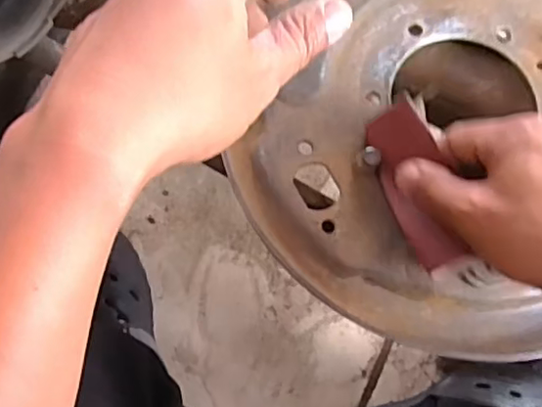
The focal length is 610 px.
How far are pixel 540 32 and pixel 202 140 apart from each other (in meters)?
0.301

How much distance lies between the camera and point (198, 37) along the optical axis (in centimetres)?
20.8

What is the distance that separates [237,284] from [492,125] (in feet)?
1.422

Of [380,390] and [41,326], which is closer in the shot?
[41,326]

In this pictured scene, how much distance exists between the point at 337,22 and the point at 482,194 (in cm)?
11.5

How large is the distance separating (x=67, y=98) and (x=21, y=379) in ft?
0.300

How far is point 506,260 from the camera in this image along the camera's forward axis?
0.310m

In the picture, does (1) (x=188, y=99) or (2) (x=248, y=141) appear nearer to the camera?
(1) (x=188, y=99)

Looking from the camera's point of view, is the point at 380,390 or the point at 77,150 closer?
the point at 77,150

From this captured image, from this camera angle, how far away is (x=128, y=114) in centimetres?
19.1

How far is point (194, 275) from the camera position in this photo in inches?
28.07

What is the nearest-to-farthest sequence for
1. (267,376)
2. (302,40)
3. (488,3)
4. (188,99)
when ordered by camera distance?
(188,99)
(302,40)
(488,3)
(267,376)

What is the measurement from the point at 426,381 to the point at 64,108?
25.10 inches

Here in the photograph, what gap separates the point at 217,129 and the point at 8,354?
104mm

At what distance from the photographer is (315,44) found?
10.12 inches

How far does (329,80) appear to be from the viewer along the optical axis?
39.7 cm

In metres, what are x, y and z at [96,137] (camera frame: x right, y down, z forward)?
(-0.056, -0.021, 0.186)

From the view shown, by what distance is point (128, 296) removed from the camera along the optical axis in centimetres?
64.8

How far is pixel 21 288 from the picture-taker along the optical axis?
0.173 metres

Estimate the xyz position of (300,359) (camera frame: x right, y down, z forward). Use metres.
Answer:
(0.031, 0.179, 0.715)

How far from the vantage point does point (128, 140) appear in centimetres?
19.0

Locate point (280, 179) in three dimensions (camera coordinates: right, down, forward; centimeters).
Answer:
(0.4, -1.5, 37.7)

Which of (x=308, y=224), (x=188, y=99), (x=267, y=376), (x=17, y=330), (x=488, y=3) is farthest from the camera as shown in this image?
(x=267, y=376)
